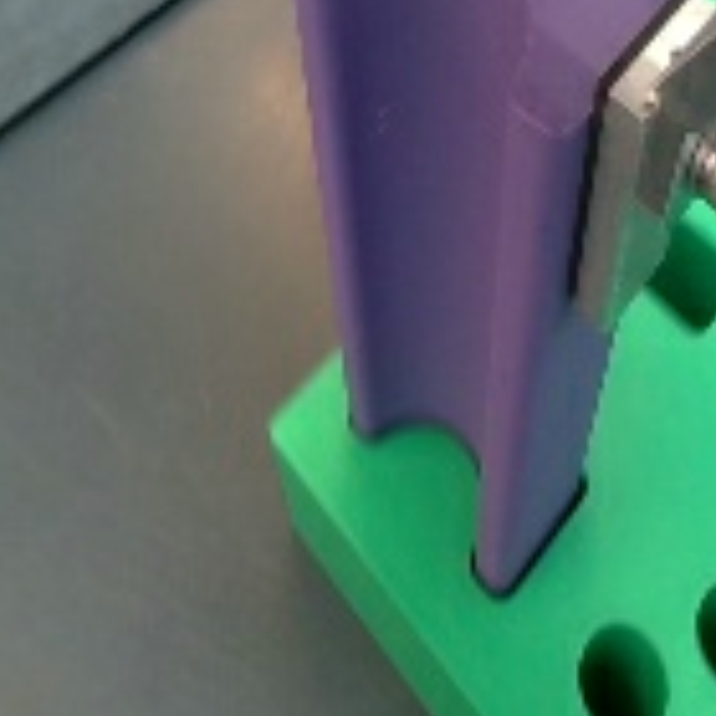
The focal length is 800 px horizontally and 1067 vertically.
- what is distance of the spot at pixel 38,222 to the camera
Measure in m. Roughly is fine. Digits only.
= 0.34
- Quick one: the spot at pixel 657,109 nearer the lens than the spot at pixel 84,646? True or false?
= true
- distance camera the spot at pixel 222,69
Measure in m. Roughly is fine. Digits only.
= 0.37
